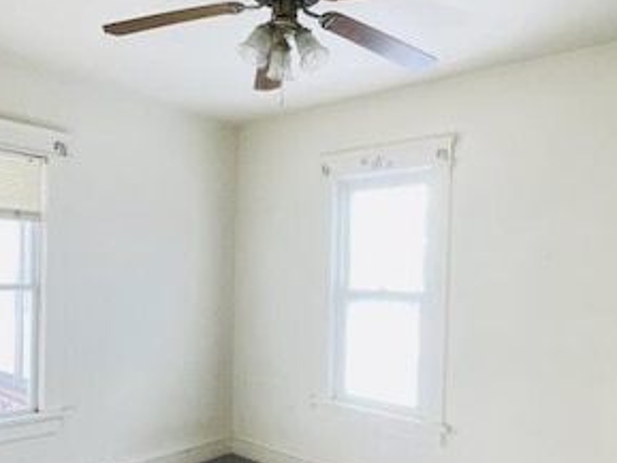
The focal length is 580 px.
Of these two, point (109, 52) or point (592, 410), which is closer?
point (592, 410)

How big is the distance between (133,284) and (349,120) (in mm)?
1804

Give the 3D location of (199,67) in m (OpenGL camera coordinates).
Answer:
(-0.60, 0.90, -3.35)

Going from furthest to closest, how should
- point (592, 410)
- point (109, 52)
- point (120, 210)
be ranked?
point (120, 210) → point (109, 52) → point (592, 410)

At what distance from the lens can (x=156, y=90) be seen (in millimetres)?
3803

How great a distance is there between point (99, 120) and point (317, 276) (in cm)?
172

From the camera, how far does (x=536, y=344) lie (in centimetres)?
294

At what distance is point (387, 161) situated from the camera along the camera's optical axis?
3.63 metres

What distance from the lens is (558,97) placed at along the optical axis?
9.82 ft

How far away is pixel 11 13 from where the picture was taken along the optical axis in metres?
2.78

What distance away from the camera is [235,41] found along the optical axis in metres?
2.98

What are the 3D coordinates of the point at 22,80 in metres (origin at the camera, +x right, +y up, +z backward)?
(-1.62, 0.84, -3.42)

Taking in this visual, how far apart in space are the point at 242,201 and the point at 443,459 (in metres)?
2.39

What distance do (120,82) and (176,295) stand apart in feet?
4.78

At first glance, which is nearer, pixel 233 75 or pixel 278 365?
pixel 233 75

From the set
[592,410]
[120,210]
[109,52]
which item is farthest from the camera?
[120,210]

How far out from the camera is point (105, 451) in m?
3.67

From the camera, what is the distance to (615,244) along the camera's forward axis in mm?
2733

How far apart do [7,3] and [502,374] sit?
2.97 m

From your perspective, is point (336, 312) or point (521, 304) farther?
point (336, 312)

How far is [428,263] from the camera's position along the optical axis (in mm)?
3406

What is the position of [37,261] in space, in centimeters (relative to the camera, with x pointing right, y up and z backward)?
(-160, -19, -345)

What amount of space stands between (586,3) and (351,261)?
2036mm
